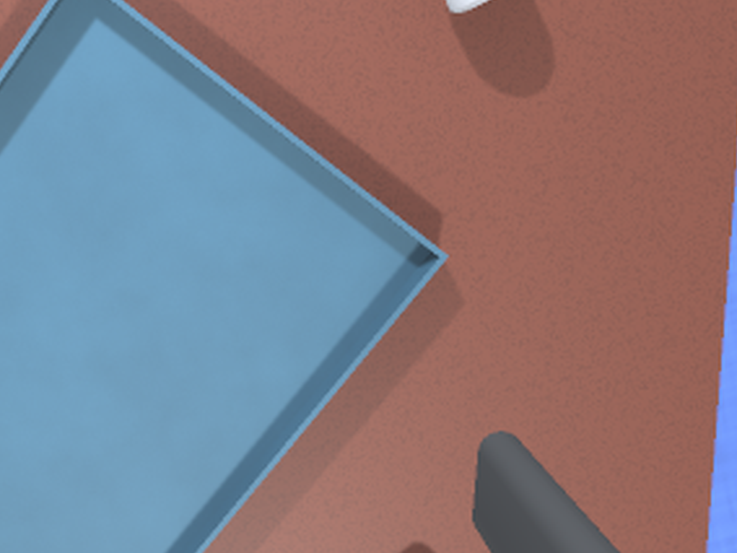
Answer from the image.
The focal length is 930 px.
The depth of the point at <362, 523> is 422 millimeters.
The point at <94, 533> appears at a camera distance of 395 millimeters.
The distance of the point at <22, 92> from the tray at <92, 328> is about 100 millimeters.
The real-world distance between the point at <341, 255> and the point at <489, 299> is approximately 67 millimeters.
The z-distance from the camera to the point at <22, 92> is 351 millimeters.
